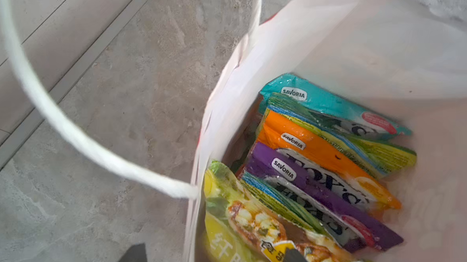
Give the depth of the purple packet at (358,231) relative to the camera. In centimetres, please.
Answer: It's 23.2 centimetres away.
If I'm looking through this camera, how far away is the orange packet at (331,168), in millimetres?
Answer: It's about 248 millimetres away.
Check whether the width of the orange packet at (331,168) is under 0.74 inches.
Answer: no
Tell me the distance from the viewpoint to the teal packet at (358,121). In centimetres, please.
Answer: Roughly 26.6 centimetres from the viewpoint.
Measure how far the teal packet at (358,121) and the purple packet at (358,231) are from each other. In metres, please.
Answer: My estimate is 0.096 metres.
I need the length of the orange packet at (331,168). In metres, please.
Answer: 0.137 metres, roughly.
